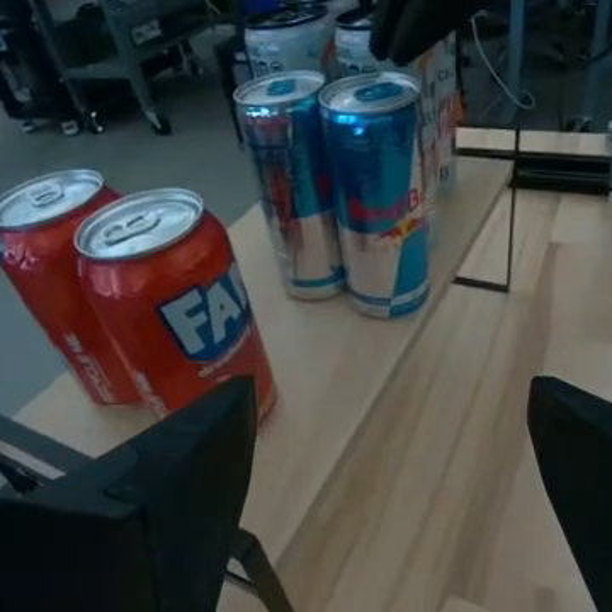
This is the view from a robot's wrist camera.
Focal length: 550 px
### To put the red can at (38, 213) where the blue-tabbed can at (276, 99) is, should it go right or left in the photo?
right

### left or right: which way does the blue can at (371, 111) go to reach the red can at (38, 213)?
left

### Which vertical direction in the frame gets the red can at (38, 213) over to the blue can at (371, 111)?
up

